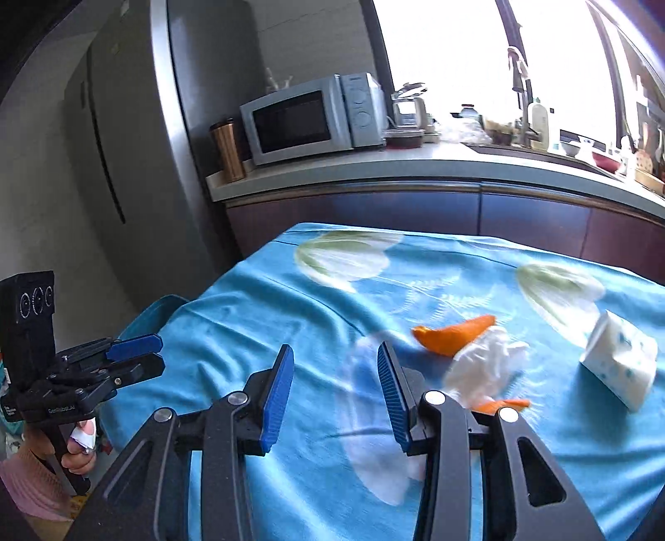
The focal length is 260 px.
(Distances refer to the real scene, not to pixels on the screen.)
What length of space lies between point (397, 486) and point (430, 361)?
106mm

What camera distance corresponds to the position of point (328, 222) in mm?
651

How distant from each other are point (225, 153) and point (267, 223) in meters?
0.266

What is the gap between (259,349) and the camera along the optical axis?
0.788ft

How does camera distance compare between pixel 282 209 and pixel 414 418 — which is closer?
pixel 414 418

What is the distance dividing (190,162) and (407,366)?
2.549 feet

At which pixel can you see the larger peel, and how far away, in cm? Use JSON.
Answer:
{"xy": [452, 335], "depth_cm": 18.3}

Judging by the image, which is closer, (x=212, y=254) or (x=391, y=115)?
(x=212, y=254)

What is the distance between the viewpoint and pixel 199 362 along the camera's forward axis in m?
0.234

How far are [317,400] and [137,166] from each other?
908 millimetres

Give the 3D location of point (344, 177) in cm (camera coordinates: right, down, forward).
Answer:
(2.4, -26.3, 56.6)

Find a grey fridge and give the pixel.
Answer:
(124, 166)

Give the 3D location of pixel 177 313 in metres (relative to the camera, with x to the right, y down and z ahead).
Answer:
(-0.225, 0.035, 0.316)

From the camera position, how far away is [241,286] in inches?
13.26

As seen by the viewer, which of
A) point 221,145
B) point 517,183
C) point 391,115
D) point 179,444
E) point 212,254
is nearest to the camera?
point 179,444

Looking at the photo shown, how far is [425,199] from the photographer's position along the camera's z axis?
1.763 feet

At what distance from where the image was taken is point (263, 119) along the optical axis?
27.46 inches

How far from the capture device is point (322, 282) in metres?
0.309

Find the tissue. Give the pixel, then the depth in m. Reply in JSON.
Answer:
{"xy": [486, 362], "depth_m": 0.146}

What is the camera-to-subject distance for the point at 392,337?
224 millimetres
